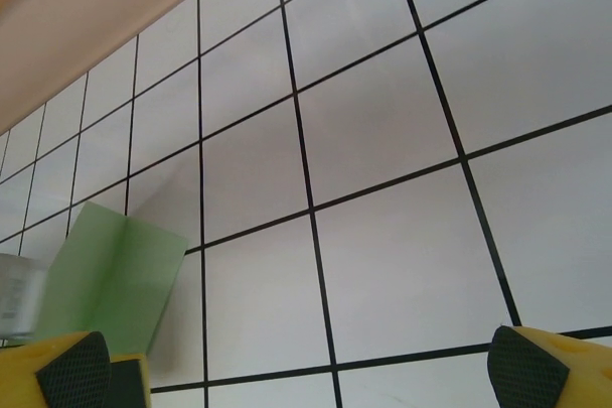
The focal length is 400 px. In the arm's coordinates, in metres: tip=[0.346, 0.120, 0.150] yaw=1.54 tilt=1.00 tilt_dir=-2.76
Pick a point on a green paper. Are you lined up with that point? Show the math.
Green paper: pixel (114, 269)
Spot straight below the gripper: (444, 363)
Gap right in the image: about -0.280 m
Gap up in the image: about 0.090 m
Image right, in the arm's axes = (cos(yaw), sin(yaw)) = (cos(1.54), sin(1.54)) = (0.031, 1.000)
Image up, in the arm's axes = (-sin(yaw), cos(yaw)) = (-1.000, 0.031)
Move = gap right * image right + gap up * image up = -0.280 * (0.031, 1.000) + 0.090 * (-1.000, 0.031) = (-0.099, -0.277) m
New position = tip + move = (0.346, 0.120) + (-0.099, -0.277) = (0.247, -0.157) m
Length of the move = sqrt((-0.099)^2 + (-0.277)^2) = 0.294 m
Lined up (within 0.02 m)? 0.294 >= 0.02, so no
